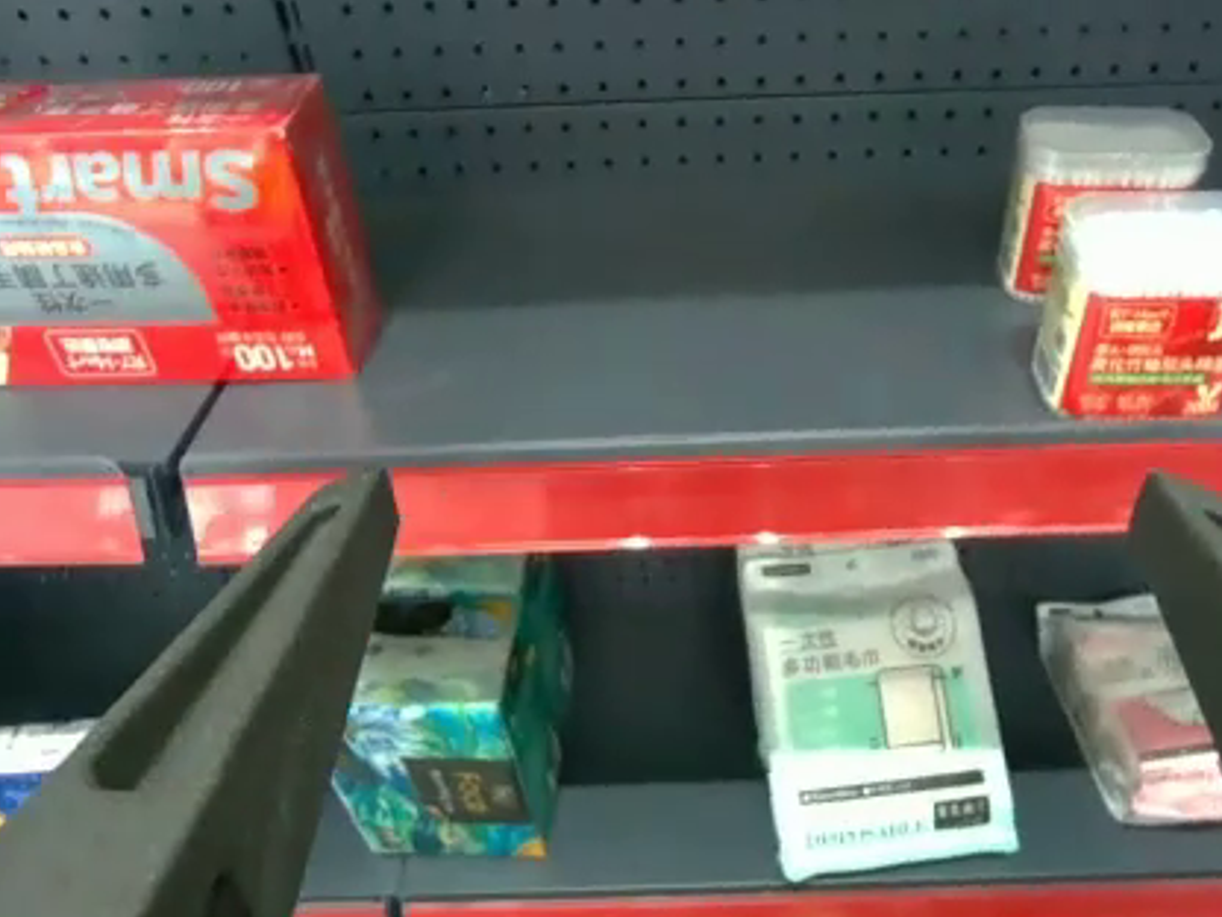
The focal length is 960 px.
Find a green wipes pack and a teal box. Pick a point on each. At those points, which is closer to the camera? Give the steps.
Green wipes pack: pixel (870, 689), depth ~ 71.3 cm
Teal box: pixel (447, 762), depth ~ 61.6 cm
Compare the depths: 61.6 < 71.3
Closer to the camera: teal box
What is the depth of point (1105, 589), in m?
0.87
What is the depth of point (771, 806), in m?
0.73
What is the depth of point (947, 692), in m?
0.72
